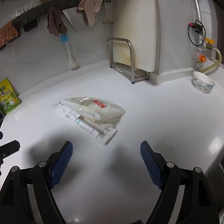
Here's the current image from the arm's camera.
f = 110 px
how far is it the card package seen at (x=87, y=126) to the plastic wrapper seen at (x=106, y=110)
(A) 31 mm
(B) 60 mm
B
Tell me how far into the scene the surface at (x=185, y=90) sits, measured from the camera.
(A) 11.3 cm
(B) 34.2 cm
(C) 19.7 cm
B
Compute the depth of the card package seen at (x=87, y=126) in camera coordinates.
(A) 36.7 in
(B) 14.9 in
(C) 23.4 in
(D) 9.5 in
D
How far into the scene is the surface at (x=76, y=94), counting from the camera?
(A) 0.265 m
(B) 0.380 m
B
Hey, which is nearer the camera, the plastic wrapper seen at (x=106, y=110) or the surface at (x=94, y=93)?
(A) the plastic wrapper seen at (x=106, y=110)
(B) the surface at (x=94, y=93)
A
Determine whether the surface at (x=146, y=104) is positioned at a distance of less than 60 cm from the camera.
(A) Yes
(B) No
A
